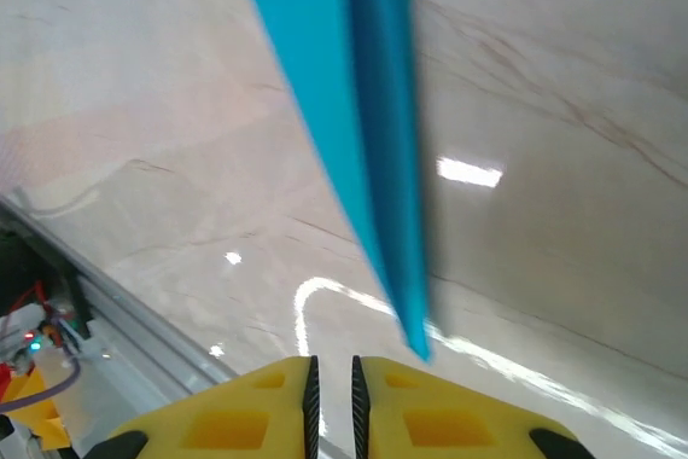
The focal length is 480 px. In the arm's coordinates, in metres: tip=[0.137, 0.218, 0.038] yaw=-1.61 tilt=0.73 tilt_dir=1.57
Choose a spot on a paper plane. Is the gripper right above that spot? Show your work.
Paper plane: pixel (351, 103)
Where the gripper would land: (420, 302)
Error right in the image ~ -0.022 m
Error up in the image ~ 0.044 m
Image right, in the arm's axes = (cos(yaw), sin(yaw)) = (cos(-1.61), sin(-1.61)) = (-0.039, -0.999)
Image up, in the arm's axes = (-sin(yaw), cos(yaw)) = (0.999, -0.039)
Move = error right * image right + error up * image up = -0.022 * (-0.039, -0.999) + 0.044 * (0.999, -0.039) = (0.045, 0.020) m
Goal = tip + move = (0.137, 0.218) + (0.045, 0.020) = (0.182, 0.238) m
Distance to move = sqrt(0.045**2 + 0.020**2) = 0.049 m
Lined up (within 0.02 m)? 0.049 >= 0.02, so no
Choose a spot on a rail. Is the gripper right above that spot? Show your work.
Rail: pixel (104, 314)
Where the gripper would land: (420, 302)
Error right in the image ~ -0.252 m
Error up in the image ~ -0.154 m
Image right, in the arm's axes = (cos(yaw), sin(yaw)) = (cos(-1.61), sin(-1.61)) = (-0.039, -0.999)
Image up, in the arm's axes = (-sin(yaw), cos(yaw)) = (0.999, -0.039)
Move = error right * image right + error up * image up = -0.252 * (-0.039, -0.999) + (-0.154) * (0.999, -0.039) = (-0.144, 0.258) m
Goal = tip + move = (0.137, 0.218) + (-0.144, 0.258) = (-0.007, 0.476) m
Distance to move = sqrt((-0.144)**2 + 0.258**2) = 0.295 m
Lined up (within 0.02 m)? 0.295 >= 0.02, so no
